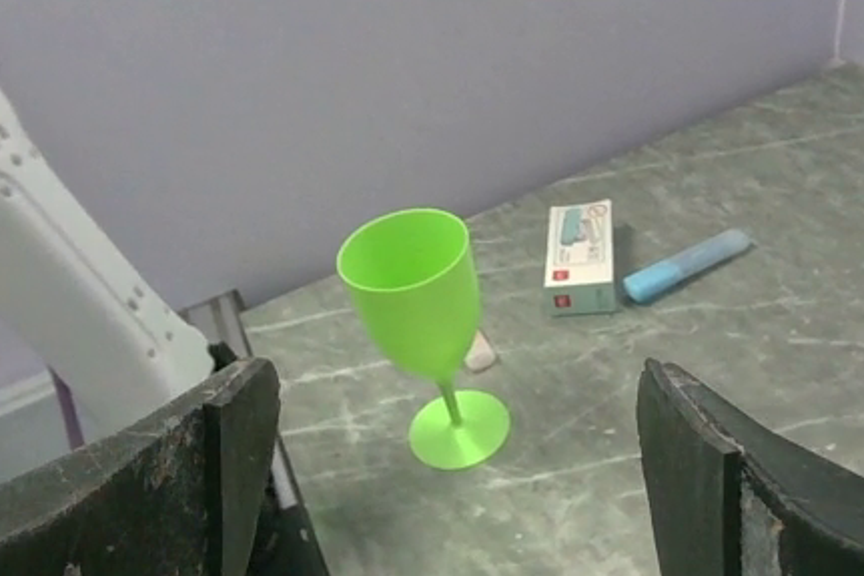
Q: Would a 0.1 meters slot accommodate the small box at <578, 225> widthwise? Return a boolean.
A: true
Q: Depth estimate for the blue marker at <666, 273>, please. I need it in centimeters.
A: ~71 centimeters
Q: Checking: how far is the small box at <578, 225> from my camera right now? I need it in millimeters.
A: ~750 millimeters
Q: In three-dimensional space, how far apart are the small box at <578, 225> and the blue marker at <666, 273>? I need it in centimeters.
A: ~9 centimeters
